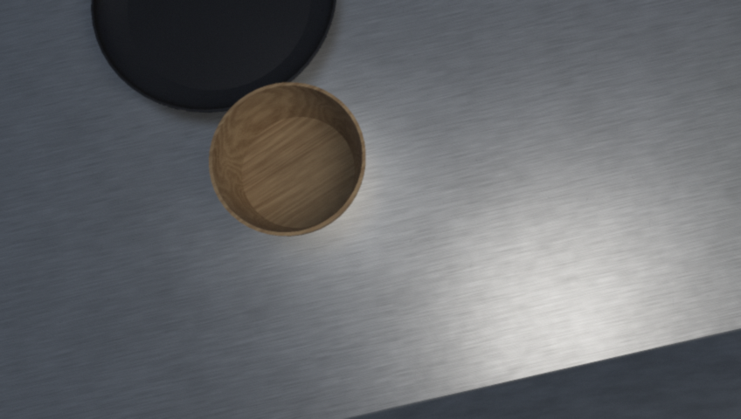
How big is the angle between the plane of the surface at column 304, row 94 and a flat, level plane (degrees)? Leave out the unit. 82
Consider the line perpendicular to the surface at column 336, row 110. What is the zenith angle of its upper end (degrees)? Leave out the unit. 81
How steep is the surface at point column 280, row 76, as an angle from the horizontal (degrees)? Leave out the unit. 21
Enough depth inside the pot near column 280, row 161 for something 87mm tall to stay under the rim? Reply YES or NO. NO
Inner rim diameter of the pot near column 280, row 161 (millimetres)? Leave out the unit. 129
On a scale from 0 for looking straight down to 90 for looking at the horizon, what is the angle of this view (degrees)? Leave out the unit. 10
